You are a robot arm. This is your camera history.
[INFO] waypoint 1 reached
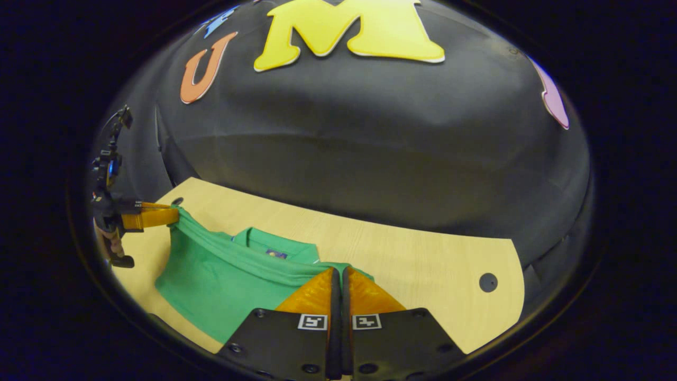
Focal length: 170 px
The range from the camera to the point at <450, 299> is 17.7 centimeters.
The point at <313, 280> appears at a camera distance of 11.4 centimeters.
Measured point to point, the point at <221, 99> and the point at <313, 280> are 45.7 centimeters apart.
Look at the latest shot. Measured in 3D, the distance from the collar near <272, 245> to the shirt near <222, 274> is 11.9 centimeters.
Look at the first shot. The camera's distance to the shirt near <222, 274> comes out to 20.7 centimeters.
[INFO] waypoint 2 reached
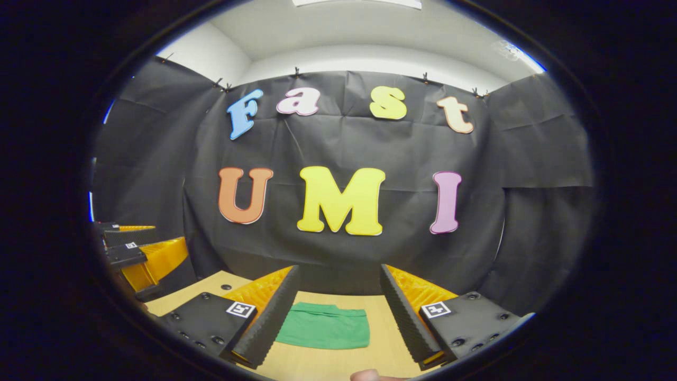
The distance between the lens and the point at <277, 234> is 67.7 centimeters.
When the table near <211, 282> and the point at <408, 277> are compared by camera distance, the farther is the table near <211, 282>.
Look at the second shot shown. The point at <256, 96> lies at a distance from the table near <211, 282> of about 121.4 centimeters.
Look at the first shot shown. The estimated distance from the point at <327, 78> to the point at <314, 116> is 7.9 centimeters.
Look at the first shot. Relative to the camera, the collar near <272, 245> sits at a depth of 28.1 centimeters.
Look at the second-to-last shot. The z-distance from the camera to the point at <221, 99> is 26.9 centimeters.
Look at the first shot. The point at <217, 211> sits 35.5 centimeters from the camera.
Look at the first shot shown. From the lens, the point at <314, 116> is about 25.3 centimeters away.
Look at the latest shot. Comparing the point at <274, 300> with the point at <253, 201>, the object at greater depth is the point at <253, 201>.
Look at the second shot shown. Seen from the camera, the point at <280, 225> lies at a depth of 68.2 centimeters.
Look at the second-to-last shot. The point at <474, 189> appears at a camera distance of 23.6 centimeters.
